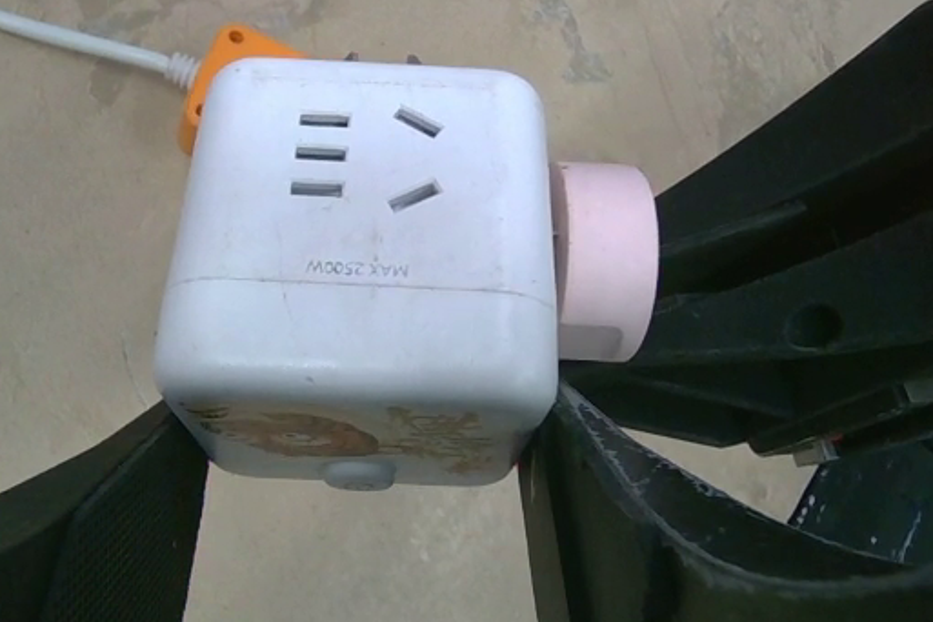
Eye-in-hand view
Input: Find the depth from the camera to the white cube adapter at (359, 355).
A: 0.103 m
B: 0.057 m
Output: A
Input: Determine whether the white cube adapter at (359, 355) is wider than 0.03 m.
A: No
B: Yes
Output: B
